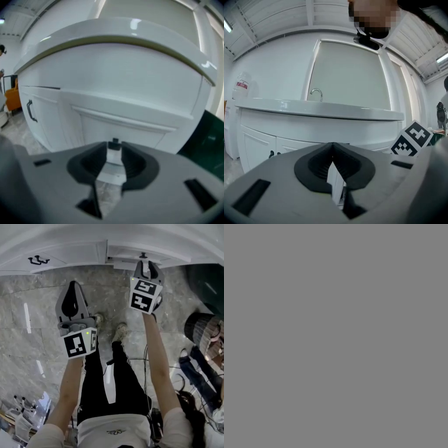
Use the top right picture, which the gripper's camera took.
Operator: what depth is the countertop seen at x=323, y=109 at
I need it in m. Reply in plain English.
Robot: The camera sees the countertop seen at x=323, y=109 at a depth of 0.216 meters.
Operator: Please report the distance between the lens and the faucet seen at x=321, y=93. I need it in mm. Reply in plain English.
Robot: Along the camera's viewing axis, the faucet seen at x=321, y=93 is 666 millimeters out.
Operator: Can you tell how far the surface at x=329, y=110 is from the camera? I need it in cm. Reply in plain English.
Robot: Seen from the camera, the surface at x=329, y=110 lies at a depth of 22.0 centimeters.
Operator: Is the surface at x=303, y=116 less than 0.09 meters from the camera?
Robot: No.
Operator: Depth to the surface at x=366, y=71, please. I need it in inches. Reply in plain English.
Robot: The z-distance from the camera to the surface at x=366, y=71 is 43.9 inches.
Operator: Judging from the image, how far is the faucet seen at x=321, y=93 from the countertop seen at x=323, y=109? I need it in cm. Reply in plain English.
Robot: The 3D distance between the faucet seen at x=321, y=93 and the countertop seen at x=323, y=109 comes to 49.9 centimeters.
